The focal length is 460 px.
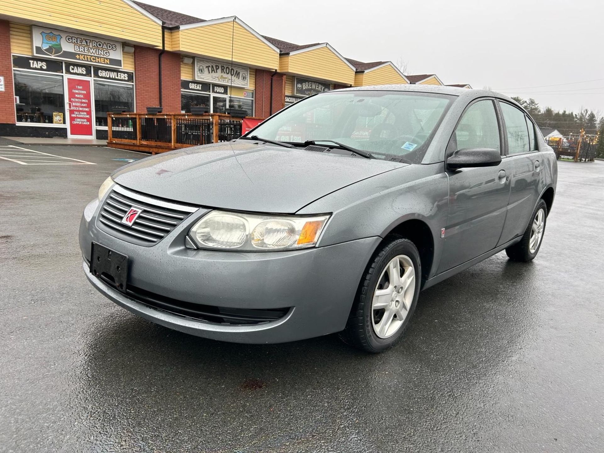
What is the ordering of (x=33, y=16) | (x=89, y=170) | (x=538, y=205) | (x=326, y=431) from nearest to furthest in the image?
(x=326, y=431) → (x=538, y=205) → (x=89, y=170) → (x=33, y=16)

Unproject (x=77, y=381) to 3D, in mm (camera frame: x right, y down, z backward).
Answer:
(-1089, 753, -2250)

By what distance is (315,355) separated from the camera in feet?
8.70

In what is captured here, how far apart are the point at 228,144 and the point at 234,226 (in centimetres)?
147

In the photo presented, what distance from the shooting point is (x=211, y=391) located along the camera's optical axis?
2.24 m

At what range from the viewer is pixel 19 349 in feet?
8.20

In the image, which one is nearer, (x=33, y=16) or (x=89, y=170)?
(x=89, y=170)

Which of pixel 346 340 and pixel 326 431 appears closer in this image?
pixel 326 431

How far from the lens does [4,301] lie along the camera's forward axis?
310 centimetres

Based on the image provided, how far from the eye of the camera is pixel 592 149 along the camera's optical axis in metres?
37.5

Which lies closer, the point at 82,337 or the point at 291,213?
the point at 291,213

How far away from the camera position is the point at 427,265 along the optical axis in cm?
296

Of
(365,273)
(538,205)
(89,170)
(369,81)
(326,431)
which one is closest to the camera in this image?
(326,431)

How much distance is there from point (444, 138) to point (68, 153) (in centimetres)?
1298

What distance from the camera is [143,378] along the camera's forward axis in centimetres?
231

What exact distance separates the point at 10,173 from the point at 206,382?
8440 millimetres

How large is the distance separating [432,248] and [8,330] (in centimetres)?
257

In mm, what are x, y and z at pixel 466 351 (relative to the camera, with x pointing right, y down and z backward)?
(1010, 766, -2850)

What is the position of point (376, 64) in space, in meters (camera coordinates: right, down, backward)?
(4.74, -10.33, -29.67)

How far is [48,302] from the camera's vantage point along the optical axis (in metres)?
3.13

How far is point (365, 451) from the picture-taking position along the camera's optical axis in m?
1.91

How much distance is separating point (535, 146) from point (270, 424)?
386 centimetres

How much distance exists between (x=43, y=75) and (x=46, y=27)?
1.63 m
